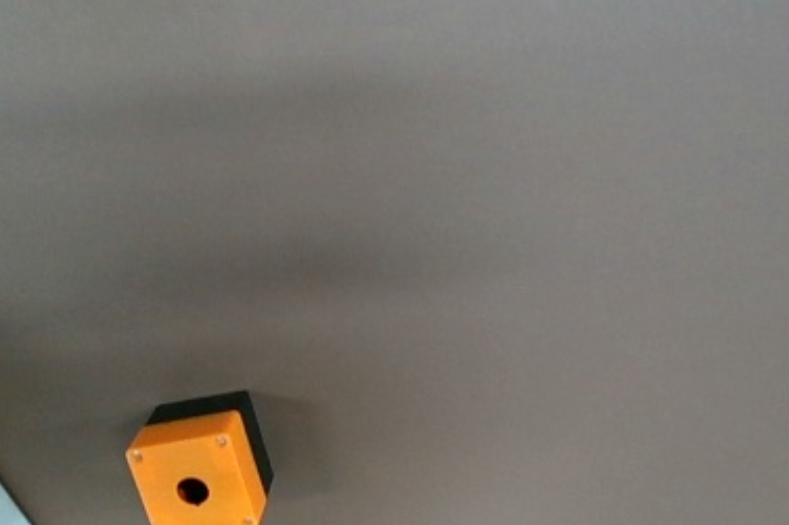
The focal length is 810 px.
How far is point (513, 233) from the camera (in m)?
0.554
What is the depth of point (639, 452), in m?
0.612
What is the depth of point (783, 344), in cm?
58.4
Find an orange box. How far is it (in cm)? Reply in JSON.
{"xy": [201, 471], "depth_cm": 53.8}
